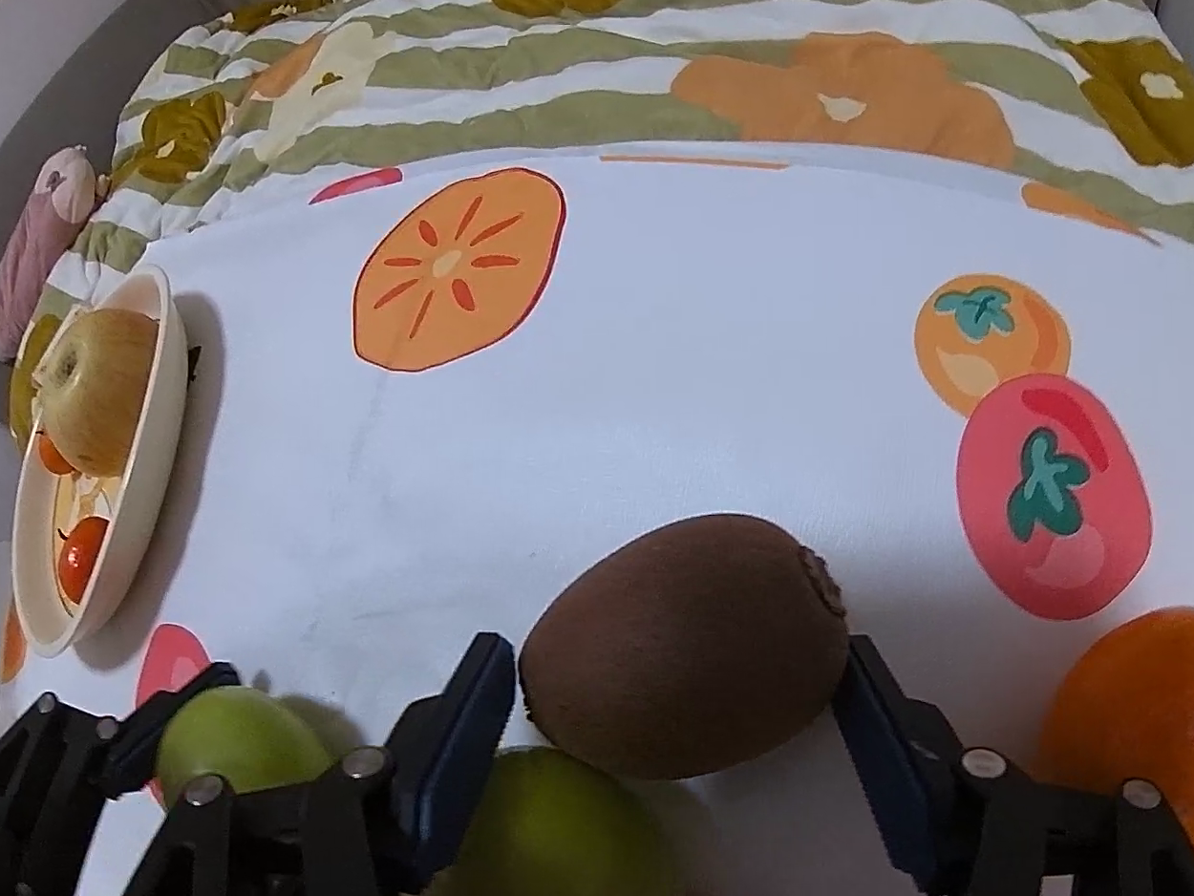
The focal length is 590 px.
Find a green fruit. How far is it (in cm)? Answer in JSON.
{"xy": [562, 888], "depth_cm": 8.2}
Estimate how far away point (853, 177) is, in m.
0.159
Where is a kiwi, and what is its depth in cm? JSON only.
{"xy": [694, 651], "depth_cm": 9.6}
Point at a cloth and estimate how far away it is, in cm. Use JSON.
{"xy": [472, 371], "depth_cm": 16.3}
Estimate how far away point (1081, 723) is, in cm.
8.4
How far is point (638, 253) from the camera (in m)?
0.164
